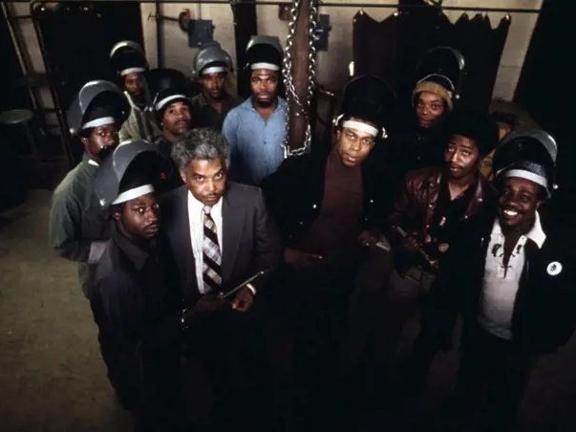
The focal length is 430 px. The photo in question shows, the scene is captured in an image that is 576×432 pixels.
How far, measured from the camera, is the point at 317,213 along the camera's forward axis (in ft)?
12.1

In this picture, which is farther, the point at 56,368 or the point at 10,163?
the point at 10,163

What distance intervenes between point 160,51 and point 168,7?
770 mm

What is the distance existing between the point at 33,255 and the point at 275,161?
11.9 feet

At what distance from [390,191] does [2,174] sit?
592 cm

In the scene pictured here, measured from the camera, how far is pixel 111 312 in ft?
9.18

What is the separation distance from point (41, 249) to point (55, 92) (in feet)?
7.16

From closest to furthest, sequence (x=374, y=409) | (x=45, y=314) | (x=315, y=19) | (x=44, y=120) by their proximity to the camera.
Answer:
(x=315, y=19)
(x=374, y=409)
(x=45, y=314)
(x=44, y=120)

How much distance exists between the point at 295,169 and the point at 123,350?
6.16 feet

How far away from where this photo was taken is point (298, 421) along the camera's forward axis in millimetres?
3845

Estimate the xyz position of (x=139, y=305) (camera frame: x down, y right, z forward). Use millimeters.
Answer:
(591, -978, 2888)

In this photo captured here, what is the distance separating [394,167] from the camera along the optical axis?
4061 millimetres

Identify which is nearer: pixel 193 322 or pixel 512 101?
pixel 193 322

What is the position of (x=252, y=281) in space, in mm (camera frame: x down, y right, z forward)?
(507, -272, 3357)

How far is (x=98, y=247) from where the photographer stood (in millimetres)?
3467

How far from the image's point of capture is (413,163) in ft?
14.0

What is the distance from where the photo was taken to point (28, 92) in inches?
338

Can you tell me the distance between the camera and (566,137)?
6.74 meters

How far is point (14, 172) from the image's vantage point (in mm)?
6854

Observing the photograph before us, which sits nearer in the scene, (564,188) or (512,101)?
(564,188)

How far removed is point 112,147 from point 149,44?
5.26 meters

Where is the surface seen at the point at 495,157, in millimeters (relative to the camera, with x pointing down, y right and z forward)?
(-440, 1553, 3189)

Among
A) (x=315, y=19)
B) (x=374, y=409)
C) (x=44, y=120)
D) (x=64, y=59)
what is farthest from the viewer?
(x=44, y=120)
